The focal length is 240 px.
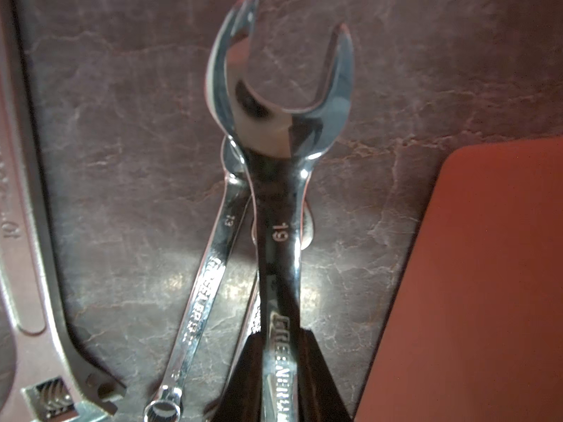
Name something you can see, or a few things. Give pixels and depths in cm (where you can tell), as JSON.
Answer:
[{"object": "large adjustable wrench", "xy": [11, 219], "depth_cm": 9.8}, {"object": "box", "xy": [511, 273]}]

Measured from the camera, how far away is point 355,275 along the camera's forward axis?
12.8cm

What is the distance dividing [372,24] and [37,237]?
0.164 m

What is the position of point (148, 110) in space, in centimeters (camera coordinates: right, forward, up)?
(-5.6, 9.9, 4.0)

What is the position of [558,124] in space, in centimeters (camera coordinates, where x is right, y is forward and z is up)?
(13.3, 11.4, 3.9)

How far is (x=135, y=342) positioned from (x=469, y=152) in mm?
185

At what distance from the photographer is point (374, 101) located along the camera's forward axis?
105 mm

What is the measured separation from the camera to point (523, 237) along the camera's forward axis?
0.073 metres

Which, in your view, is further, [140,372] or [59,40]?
[140,372]

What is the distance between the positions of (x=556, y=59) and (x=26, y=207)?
23.7 cm

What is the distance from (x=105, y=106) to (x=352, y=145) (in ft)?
0.351

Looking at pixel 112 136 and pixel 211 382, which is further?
pixel 211 382

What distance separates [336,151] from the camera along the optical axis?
109 millimetres

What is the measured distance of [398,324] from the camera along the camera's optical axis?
126 millimetres

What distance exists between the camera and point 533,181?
0.074 meters

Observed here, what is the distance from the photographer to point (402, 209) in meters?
0.119

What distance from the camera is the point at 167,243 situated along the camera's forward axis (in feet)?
0.376
